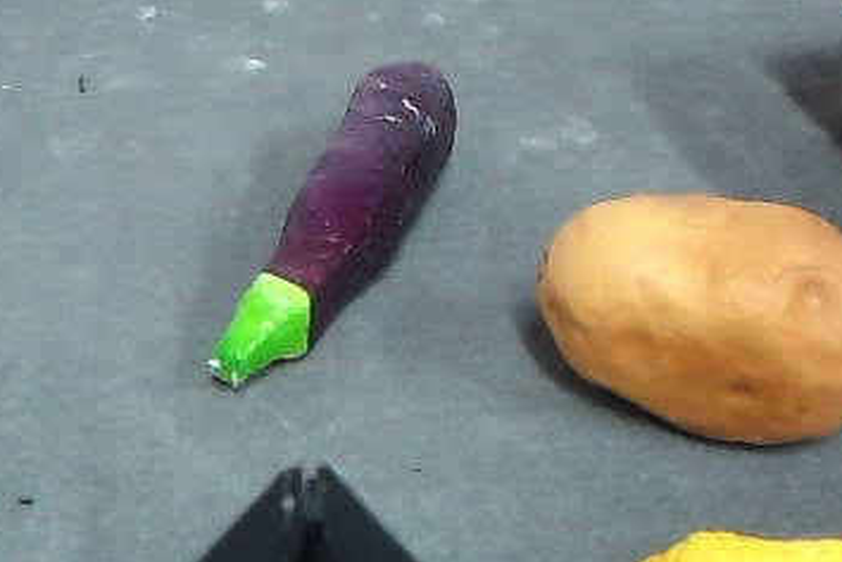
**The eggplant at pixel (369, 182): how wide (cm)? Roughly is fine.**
I'd put it at 4 cm.

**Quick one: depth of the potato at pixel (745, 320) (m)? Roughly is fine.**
The depth is 0.26 m.

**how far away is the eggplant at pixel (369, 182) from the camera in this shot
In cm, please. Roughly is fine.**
Its depth is about 34 cm.

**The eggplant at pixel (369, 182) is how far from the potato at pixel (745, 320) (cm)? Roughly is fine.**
About 12 cm.

